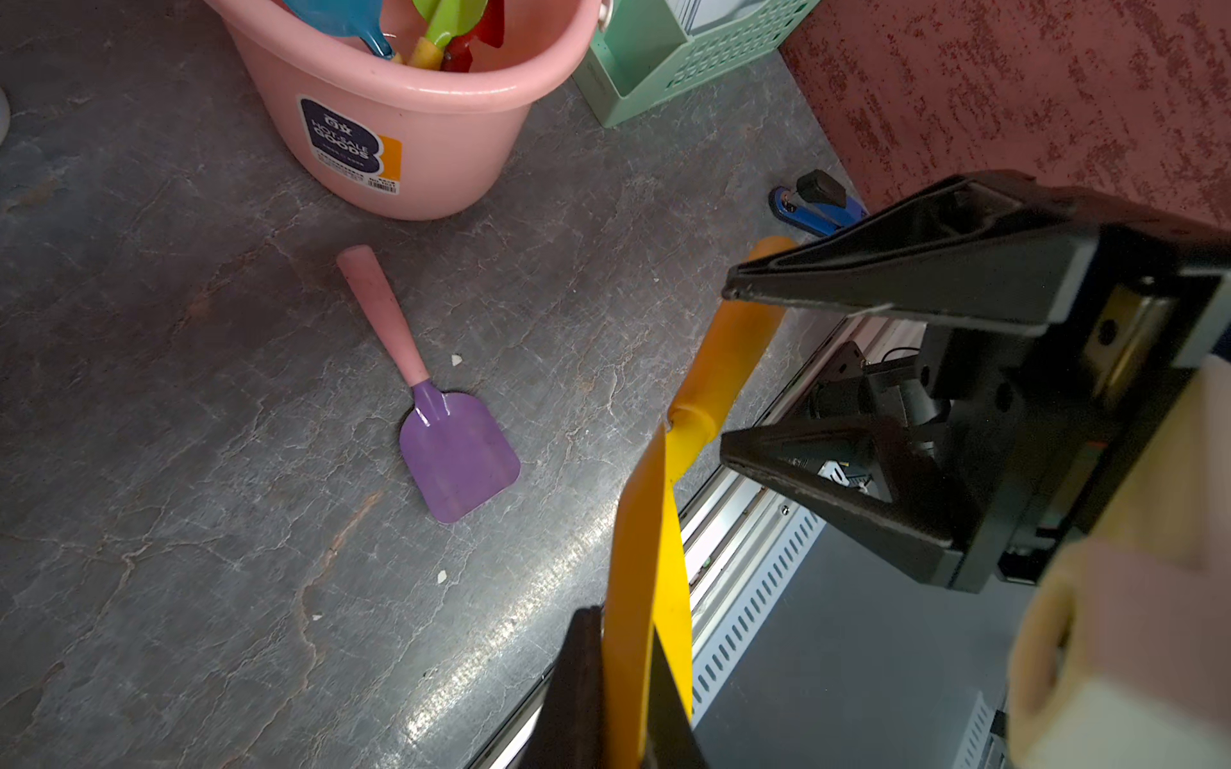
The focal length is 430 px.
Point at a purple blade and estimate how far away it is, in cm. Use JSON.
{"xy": [459, 455], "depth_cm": 34.2}
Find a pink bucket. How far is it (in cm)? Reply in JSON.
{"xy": [399, 134], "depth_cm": 23.8}
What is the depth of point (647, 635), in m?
0.07
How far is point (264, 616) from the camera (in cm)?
28.4
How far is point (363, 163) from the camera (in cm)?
26.5
